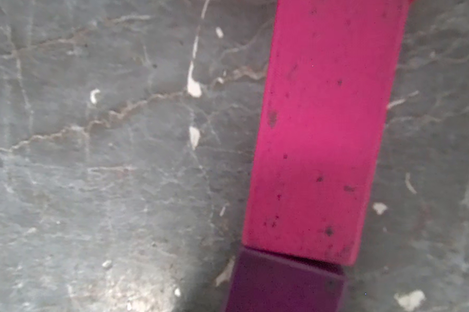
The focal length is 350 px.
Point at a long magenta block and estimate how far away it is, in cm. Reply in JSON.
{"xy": [341, 18], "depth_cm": 7.7}
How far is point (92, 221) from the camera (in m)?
0.105
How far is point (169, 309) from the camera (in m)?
0.108
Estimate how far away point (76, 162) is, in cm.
10.2
